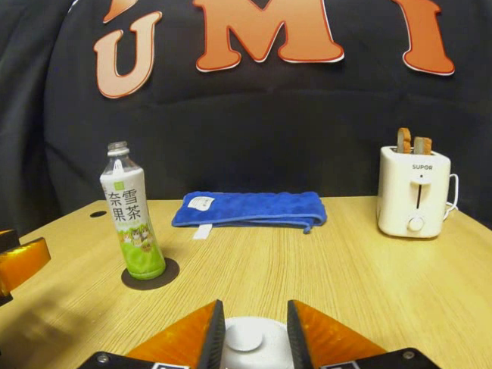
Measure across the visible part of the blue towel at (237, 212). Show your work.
True size ≈ 32.3 cm
Edges: (177, 212), (325, 212)
Size in pixels = 325 - 177 = 148 px
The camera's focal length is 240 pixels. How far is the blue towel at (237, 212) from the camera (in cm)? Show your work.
Distance = focal length * true size / size in pixels = 240 * 32.3 / 148 = 52.4 cm
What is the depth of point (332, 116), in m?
0.53
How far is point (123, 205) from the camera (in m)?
0.27
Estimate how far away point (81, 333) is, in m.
0.18
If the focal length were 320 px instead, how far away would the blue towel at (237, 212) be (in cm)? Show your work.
Distance = focal length * true size / size in pixels = 320 * 32.3 / 148 = 69.8 cm
